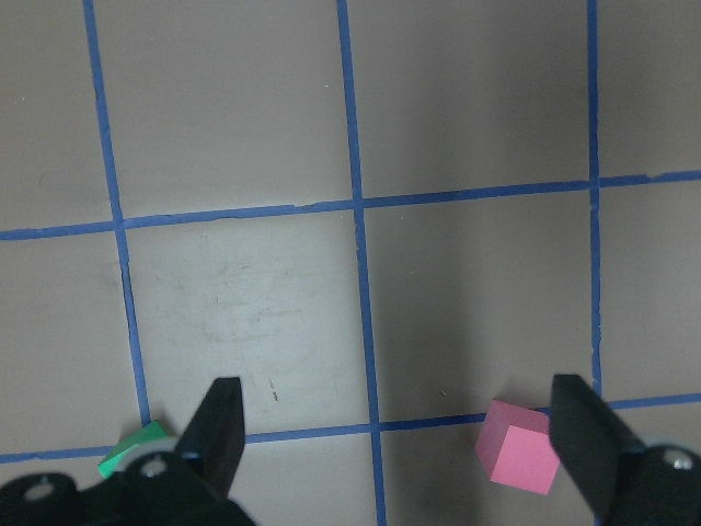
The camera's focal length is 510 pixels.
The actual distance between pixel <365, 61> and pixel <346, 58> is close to 0.018 m.
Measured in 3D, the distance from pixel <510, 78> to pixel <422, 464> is 0.407 m.
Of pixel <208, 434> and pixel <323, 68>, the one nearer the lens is pixel <208, 434>.
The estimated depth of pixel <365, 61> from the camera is 0.488 m.
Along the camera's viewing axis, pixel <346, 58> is 0.487 m out.
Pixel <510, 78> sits 0.495 m from the camera.
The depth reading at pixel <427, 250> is 0.518 m.
